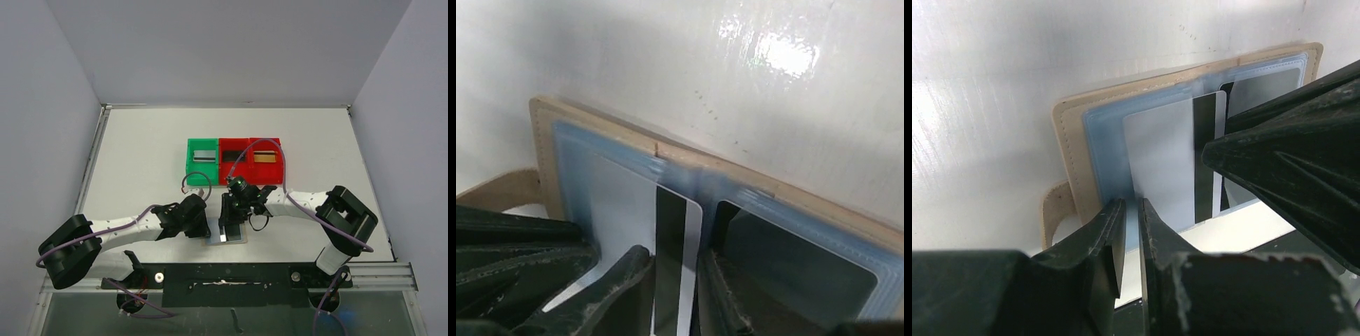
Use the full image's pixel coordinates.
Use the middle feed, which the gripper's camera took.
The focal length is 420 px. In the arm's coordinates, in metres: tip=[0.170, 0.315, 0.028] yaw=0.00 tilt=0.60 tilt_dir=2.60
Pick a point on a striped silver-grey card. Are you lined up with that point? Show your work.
Striped silver-grey card: at (690, 236)
Going straight down, the gripper lands at: (689, 240)
Gap right in the picture ≈ 0.001 m
Gap up in the picture ≈ 0.003 m
Picture right, in the arm's axes = (cos(yaw), sin(yaw)) = (cos(0.00), sin(0.00)) = (1.000, 0.000)
Picture up, in the arm's axes = (-sin(yaw), cos(yaw)) = (0.000, 1.000)
Move = gap right × picture right + gap up × picture up = 0.001 × (1.000, 0.000) + 0.003 × (0.000, 1.000) = (0.001, 0.003) m
Goal = tip + move = (0.170, 0.315) + (0.001, 0.003) = (0.171, 0.318) m
Distance to move = √(0.001² + 0.003²) = 0.003 m
Lined up (within 0.02 m)? 0.003 < 0.02, so yes
